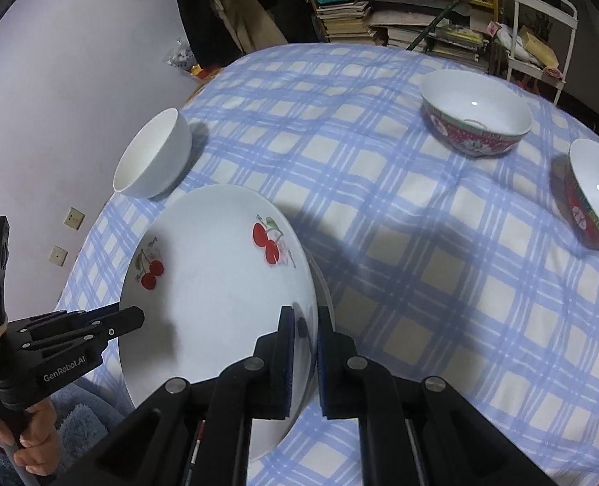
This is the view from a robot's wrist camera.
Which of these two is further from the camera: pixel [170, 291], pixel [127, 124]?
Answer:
Pixel [127, 124].
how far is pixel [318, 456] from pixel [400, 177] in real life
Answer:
About 24.2 cm.
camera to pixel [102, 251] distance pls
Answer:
About 31.9 cm.
